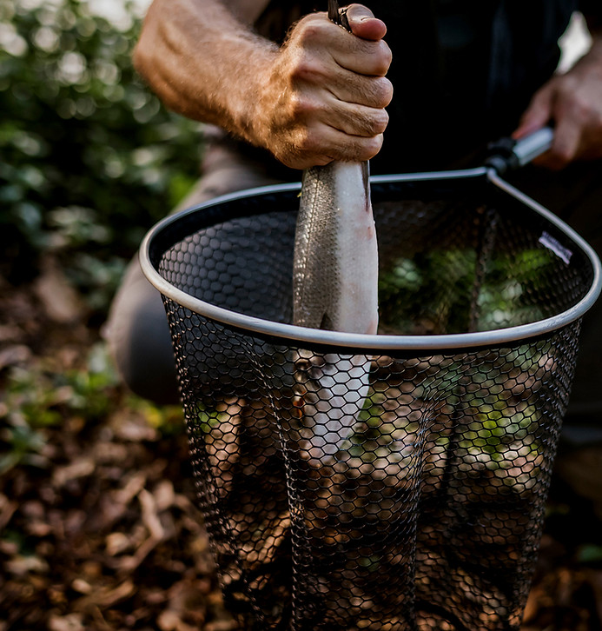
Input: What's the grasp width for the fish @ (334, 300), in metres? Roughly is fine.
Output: 0.06 metres
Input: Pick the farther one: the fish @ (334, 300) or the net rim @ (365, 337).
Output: The fish
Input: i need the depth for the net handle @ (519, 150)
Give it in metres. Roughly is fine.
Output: 0.81 metres
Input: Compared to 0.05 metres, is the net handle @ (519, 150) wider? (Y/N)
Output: N
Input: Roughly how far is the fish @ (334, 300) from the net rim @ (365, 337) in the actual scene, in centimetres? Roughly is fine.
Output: 12 centimetres
